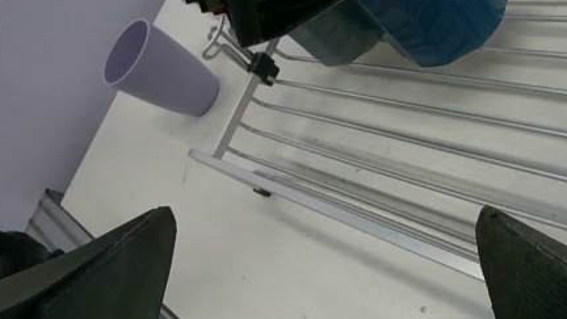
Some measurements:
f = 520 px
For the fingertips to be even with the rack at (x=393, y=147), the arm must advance 174 millimeters.
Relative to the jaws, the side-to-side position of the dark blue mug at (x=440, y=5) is 66 millimeters to the right.
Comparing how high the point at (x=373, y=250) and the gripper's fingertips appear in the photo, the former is lower.
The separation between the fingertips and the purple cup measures 414 millimeters.
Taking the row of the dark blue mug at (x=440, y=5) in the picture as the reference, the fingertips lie below it.
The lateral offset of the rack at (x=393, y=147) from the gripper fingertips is 52 millimeters to the right.
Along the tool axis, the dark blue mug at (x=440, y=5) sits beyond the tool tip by 169 millimeters.
